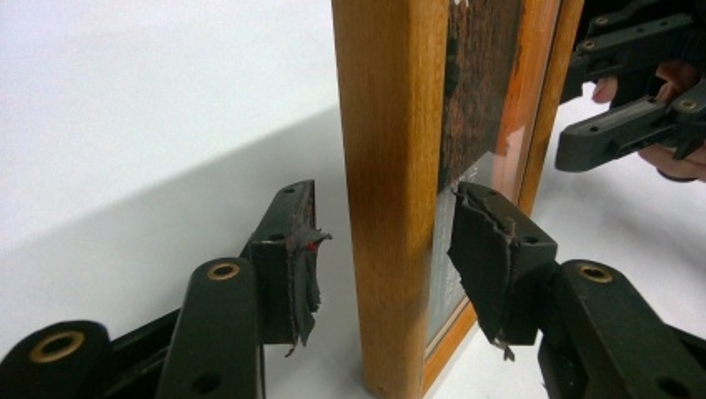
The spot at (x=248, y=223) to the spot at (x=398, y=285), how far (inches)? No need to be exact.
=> Best guess: 4 inches.
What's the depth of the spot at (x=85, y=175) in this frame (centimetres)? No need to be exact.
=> I'd say 17 centimetres.
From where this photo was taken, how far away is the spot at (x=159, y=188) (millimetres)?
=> 178 millimetres or so.
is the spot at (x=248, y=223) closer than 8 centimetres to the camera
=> no
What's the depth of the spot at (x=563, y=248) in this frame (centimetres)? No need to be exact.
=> About 24 centimetres from the camera.
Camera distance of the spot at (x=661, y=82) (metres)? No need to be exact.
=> About 0.20 metres.
